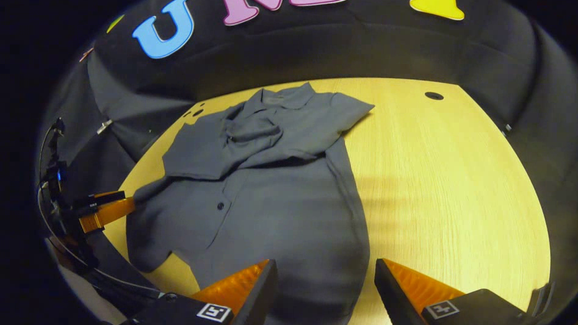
**Of the spot at pixel (349, 92) and the spot at pixel (398, 137), which one is farther from the camera?**
spot at pixel (349, 92)

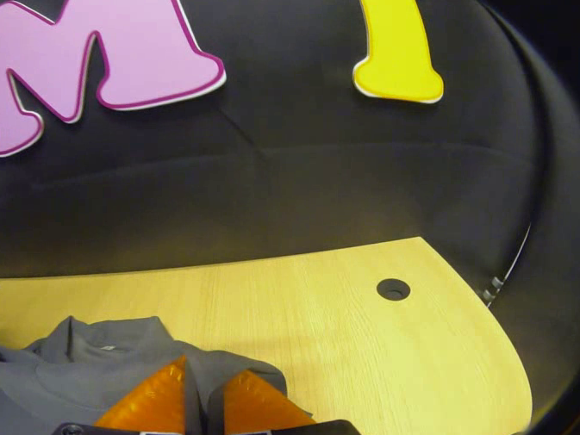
**Of the spot at pixel (326, 114) and the spot at pixel (421, 244), which one is farther from the camera?**
spot at pixel (421, 244)

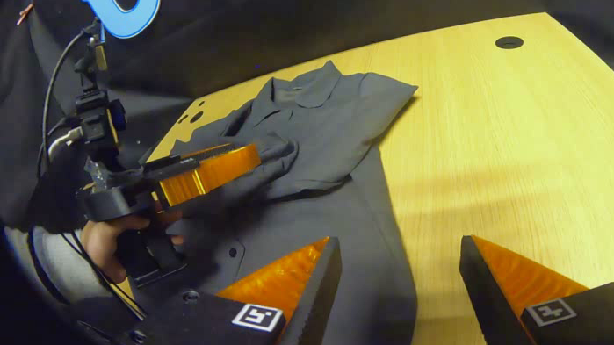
**Of the spot at pixel (218, 78) and the spot at pixel (523, 56), which one is farther from the camera?**
spot at pixel (218, 78)

